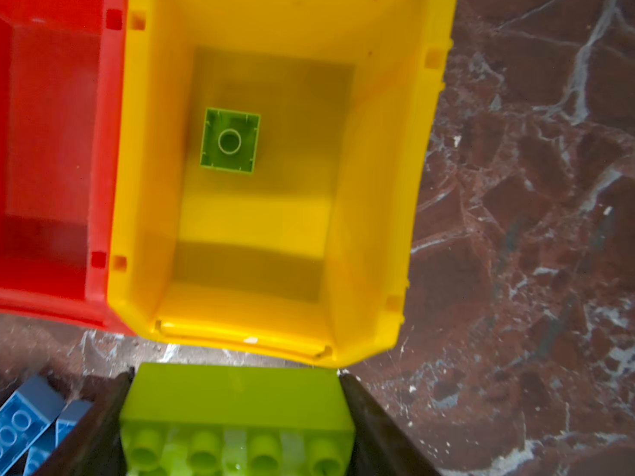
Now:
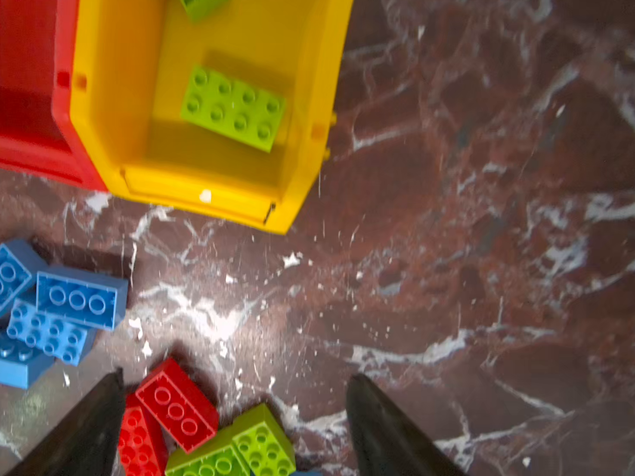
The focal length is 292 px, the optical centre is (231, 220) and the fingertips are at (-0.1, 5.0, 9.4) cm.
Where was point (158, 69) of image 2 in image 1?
[183, 193]
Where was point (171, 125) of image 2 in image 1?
[199, 246]
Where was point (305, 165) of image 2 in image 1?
[381, 335]
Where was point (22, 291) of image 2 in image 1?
[38, 439]
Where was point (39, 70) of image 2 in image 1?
[55, 196]
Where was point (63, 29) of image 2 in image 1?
[100, 209]
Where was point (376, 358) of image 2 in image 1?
out of view
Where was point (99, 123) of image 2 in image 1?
[135, 293]
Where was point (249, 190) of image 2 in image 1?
[300, 333]
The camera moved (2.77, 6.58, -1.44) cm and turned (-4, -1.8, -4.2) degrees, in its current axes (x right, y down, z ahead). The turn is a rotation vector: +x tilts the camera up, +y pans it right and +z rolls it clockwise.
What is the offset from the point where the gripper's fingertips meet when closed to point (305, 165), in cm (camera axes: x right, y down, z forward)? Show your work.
Same point in image 1: (381, 335)
Lens distortion: small
With the camera's turn undone = (381, 335) rotated by (4, 1.8, 4.2) degrees = (381, 324)
Shift in y = 324 - 165 = 159 px
Pixels from centre = 324 - 220 = 104 px
Depth = (focal length * move down - pixels from centre * move ahead) / shift = (292 * 6.58 - 104 * (-1.44)) / 159 = (1921.36 - (-149.76)) / 159 = 2071.12 / 159 = 13.0 cm
Right of the camera = (x - centre x) * depth / focal length = (305 - 231) * 13.0 / 292 = 3.3 cm
Down from the camera = (y - centre y) * depth / focal length = (165 - 220) * 13.0 / 292 = -2.4 cm
From the fingertips = (right, down, depth) - fingertips = (3.3, -2.4, 13.0) - (-0.1, 5.0, 9.4) = (3.4, -7.4, 3.6) cm
If I closed now, would that point be between the fingertips? no
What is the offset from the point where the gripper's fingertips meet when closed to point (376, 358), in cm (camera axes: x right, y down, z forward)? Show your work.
Same point in image 1: out of view, so can't triangulate
Depth by eye: about 23.1 cm
Right of the camera: about 11.5 cm
Down from the camera: about 10.2 cm
From the fingertips = (right, down, depth) - fingertips = (11.5, 10.2, 23.1) - (-0.1, 5.0, 9.4) = (11.6, 5.2, 13.7) cm
If I closed now, would that point be between the fingertips? no
